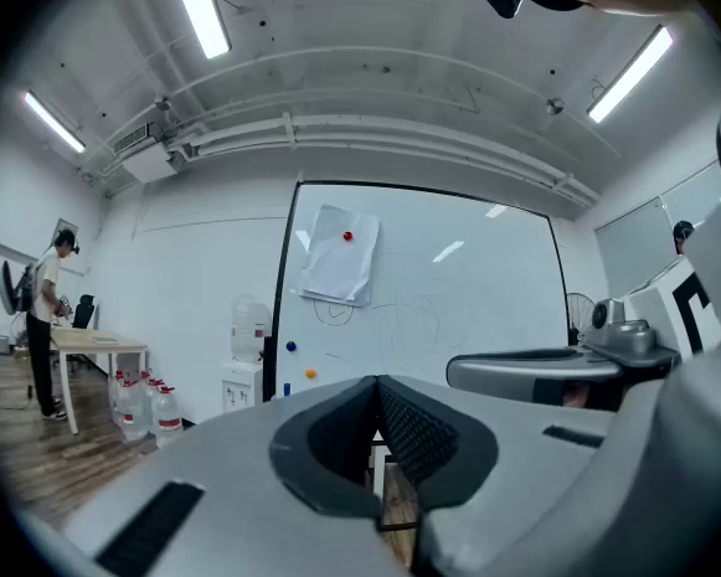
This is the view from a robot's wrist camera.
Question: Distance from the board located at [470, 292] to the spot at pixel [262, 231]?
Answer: 1773 mm

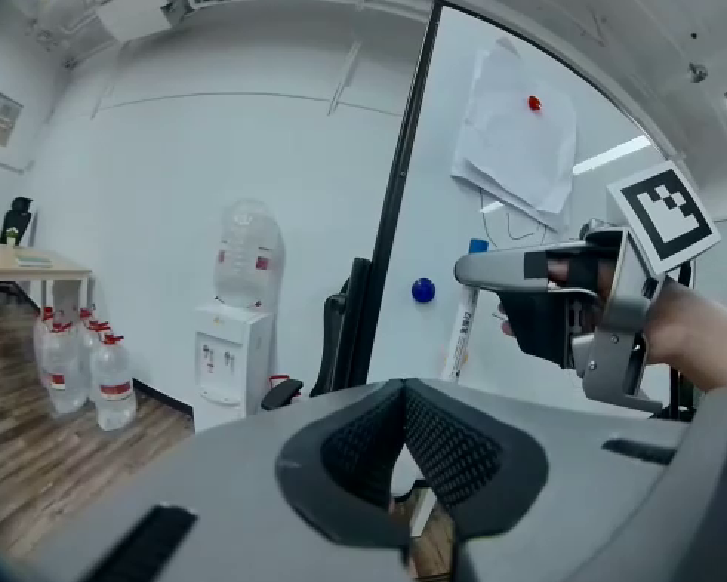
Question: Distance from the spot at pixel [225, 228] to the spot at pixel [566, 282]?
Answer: 1158 mm

